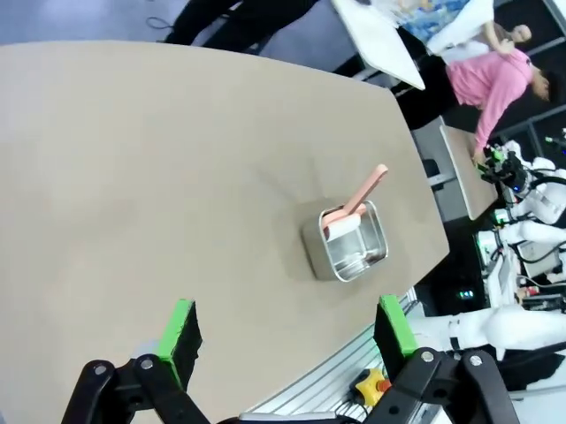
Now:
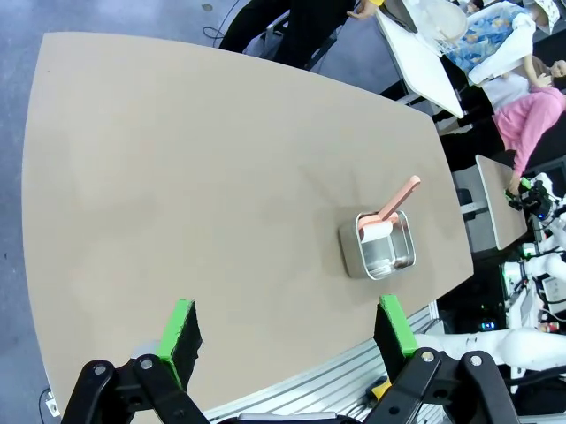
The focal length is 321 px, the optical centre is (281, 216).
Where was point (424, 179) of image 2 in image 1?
[390, 163]
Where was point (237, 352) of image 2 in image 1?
[204, 381]
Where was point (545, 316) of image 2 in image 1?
[523, 281]
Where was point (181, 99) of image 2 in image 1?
[110, 106]
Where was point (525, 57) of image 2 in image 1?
[486, 24]
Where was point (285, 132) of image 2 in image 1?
[231, 127]
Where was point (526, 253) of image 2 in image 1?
[499, 219]
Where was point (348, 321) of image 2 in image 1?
[322, 327]
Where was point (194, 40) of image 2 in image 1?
[140, 34]
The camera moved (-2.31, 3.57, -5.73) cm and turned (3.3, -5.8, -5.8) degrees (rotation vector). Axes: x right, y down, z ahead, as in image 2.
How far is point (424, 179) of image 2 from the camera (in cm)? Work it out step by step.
Same point in image 1: (390, 163)
Lens distortion: too large to triangulate
Estimated depth ~ 89.0 cm
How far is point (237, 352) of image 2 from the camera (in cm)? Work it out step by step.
Same point in image 1: (204, 381)
Lens distortion: too large to triangulate
Estimated depth ~ 43.1 cm
